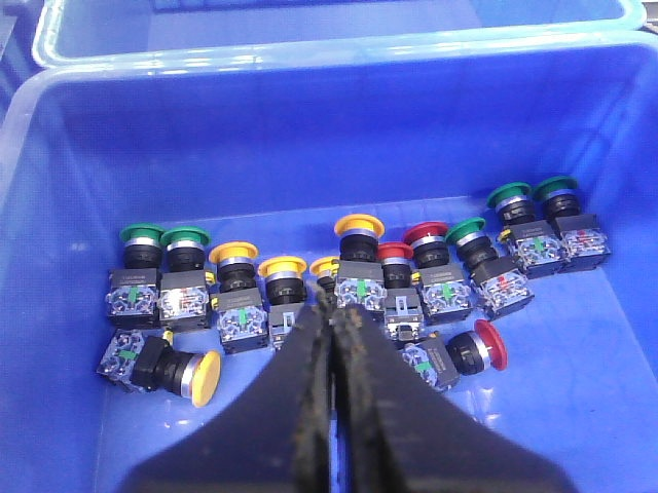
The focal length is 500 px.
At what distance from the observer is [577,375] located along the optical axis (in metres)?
0.374

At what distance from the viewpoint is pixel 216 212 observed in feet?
1.425

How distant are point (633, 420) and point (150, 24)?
623 mm

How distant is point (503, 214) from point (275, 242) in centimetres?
19.5

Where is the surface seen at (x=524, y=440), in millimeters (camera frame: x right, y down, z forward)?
(134, 148, 348)

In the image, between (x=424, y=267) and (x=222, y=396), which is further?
(x=424, y=267)

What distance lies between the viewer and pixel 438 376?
1.136ft

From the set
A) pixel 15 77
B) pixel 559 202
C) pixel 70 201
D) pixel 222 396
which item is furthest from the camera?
pixel 559 202

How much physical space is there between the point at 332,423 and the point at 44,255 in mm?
212

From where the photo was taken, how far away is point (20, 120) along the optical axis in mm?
291

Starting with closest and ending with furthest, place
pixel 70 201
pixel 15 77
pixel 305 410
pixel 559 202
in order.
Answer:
pixel 305 410
pixel 70 201
pixel 15 77
pixel 559 202

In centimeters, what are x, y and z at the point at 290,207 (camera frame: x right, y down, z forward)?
(-3.5, -1.4, 44.4)

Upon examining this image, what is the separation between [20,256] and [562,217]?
1.268 feet

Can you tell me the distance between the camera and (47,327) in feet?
0.951

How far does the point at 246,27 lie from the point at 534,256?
43.2 centimetres

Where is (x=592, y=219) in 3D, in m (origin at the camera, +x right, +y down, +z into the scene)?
(0.215, -0.004, 0.416)

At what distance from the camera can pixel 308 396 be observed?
0.247ft

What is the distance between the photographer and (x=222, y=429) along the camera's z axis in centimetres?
6.4

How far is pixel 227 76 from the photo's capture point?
32.0cm

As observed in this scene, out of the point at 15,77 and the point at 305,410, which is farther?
the point at 15,77

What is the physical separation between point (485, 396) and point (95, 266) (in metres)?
0.295

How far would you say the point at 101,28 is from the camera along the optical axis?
428mm

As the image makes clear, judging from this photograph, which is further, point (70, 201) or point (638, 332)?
point (638, 332)
